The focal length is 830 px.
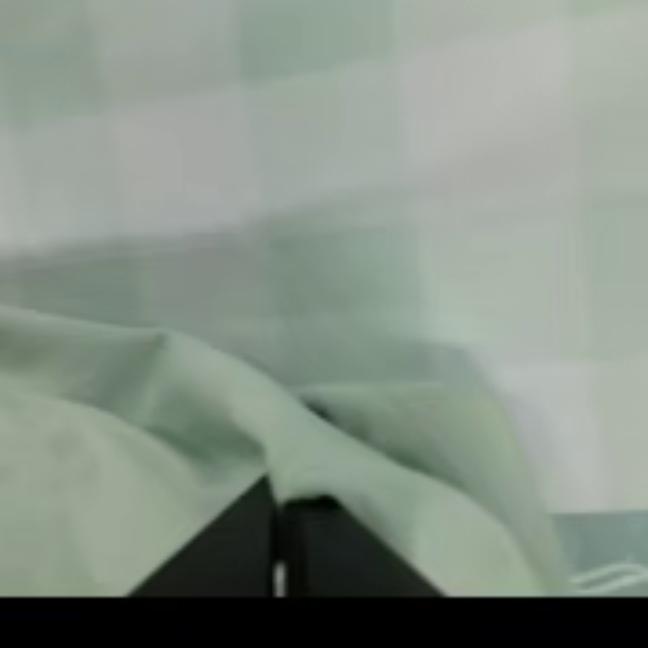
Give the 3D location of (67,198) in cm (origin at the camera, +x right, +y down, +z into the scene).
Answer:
(-7.7, -3.8, 24.6)

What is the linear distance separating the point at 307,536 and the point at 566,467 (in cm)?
9.7

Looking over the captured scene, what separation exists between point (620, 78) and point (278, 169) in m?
0.087

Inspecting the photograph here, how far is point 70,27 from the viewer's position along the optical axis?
9.26 inches

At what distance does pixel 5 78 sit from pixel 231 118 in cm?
7.2

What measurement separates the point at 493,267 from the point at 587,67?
52 millimetres

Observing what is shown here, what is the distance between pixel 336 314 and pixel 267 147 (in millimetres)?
50

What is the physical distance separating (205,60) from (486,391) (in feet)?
0.386

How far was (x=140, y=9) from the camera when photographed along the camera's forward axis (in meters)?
0.229

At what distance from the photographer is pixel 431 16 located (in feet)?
0.694

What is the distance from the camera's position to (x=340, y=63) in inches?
8.63

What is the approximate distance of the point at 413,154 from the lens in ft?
0.717

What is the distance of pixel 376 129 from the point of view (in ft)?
0.721

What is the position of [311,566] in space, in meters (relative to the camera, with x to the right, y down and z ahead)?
(-0.002, 0.043, 0.148)

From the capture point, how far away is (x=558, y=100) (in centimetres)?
20.7

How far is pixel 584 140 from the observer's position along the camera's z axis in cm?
20.7

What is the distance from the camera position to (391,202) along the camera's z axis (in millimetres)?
222

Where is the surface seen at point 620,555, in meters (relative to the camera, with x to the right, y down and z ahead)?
(0.079, 0.062, 0.228)
